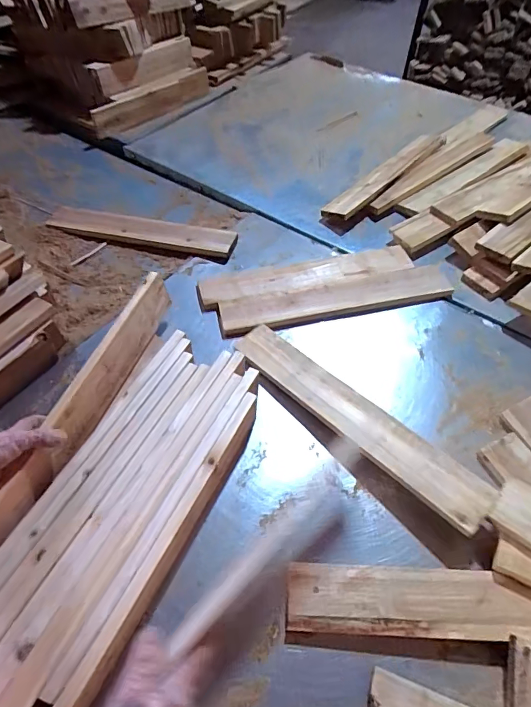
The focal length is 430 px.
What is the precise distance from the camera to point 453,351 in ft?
2.681

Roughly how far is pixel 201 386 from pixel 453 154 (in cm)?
102.0

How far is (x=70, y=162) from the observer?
1.235 metres

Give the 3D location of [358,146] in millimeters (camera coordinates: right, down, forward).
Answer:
(284, -633, 1305)

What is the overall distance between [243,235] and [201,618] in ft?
2.656

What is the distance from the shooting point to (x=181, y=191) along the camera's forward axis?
116.9 cm

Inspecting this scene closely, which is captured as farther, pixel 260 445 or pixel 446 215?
pixel 446 215

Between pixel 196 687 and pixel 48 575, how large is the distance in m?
0.215

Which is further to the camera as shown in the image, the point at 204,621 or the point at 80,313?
the point at 80,313

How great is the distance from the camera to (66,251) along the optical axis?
1024 mm

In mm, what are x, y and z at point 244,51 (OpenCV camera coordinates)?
(-88, -1242, 1753)

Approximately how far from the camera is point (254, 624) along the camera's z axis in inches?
21.61

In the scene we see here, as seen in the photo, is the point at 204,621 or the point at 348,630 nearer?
the point at 204,621

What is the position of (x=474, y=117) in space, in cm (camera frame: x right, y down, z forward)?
(65.6, -74.1, 133.9)

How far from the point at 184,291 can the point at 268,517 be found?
0.491 meters

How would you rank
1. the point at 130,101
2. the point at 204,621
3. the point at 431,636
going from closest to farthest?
the point at 204,621
the point at 431,636
the point at 130,101

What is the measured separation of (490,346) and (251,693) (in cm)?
69.9

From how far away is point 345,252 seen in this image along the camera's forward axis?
0.991 metres

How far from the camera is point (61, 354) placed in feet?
2.668

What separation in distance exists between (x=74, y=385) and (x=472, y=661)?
2.125 ft

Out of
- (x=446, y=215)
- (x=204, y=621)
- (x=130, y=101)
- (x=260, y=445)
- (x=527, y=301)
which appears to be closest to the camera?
(x=204, y=621)

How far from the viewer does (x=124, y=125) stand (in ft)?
4.324

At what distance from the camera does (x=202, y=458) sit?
0.608 m
